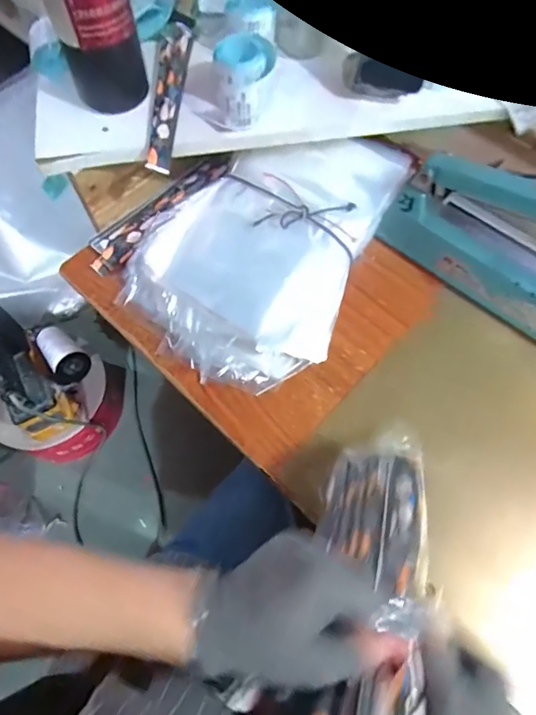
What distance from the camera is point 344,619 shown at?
26.2 cm

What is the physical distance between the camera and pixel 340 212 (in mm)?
523

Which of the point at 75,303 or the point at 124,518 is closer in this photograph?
the point at 75,303

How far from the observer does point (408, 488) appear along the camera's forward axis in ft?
1.203

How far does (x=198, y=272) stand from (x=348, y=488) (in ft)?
0.931

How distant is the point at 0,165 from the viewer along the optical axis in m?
0.796

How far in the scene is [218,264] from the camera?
502 mm

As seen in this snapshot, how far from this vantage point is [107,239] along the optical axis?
568mm

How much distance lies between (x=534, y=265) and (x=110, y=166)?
1.649 feet

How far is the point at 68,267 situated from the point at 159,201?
149mm

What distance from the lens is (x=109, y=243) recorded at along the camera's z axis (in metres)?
0.566

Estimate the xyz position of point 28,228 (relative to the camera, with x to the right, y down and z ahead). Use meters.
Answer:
(-0.463, -0.249, 0.839)

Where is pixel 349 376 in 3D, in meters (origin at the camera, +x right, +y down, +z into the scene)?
(0.096, 0.023, 0.511)

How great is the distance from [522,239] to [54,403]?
75.8 centimetres

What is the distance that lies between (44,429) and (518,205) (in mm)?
817

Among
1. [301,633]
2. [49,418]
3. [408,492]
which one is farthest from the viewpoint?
[49,418]

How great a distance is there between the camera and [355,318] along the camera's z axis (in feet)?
1.793

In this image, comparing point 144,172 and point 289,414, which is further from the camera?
point 144,172

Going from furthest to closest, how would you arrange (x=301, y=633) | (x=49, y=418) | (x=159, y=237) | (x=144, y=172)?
(x=49, y=418) > (x=144, y=172) > (x=159, y=237) > (x=301, y=633)

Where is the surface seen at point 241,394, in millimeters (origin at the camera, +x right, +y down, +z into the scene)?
(-31, 43, 503)

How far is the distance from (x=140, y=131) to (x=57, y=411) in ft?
1.675

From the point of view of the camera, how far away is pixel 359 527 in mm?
352

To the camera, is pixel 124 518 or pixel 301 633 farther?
pixel 124 518
